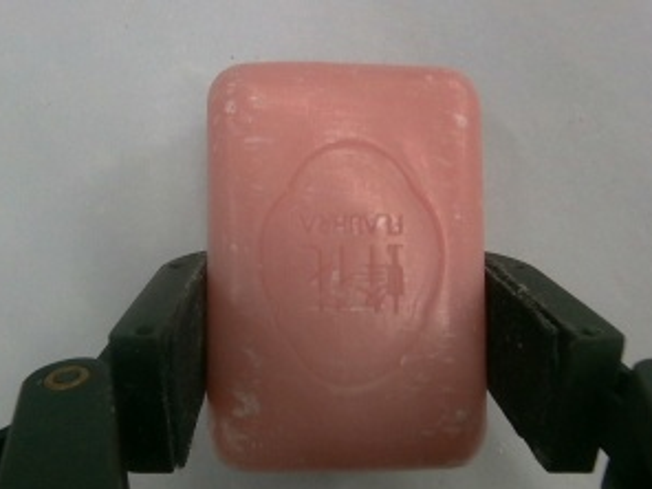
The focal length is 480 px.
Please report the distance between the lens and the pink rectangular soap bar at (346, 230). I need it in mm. 79 mm.
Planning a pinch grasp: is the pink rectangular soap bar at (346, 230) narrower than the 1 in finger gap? No.
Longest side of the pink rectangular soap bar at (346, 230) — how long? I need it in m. 0.068 m.
